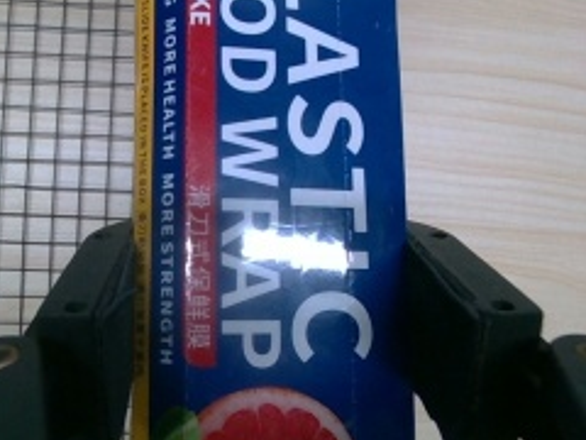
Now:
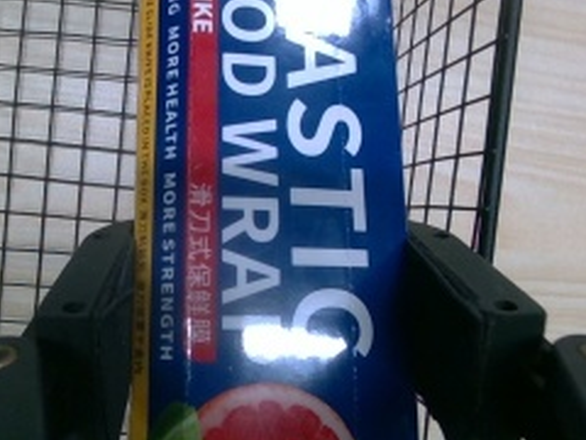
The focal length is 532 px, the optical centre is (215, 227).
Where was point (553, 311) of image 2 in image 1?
hidden
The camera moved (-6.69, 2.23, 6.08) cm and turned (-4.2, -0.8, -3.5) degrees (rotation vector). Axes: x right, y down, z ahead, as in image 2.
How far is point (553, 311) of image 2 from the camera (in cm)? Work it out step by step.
Same point in image 1: hidden, so can't triangulate
Depth by eye ≈ 20.8 cm
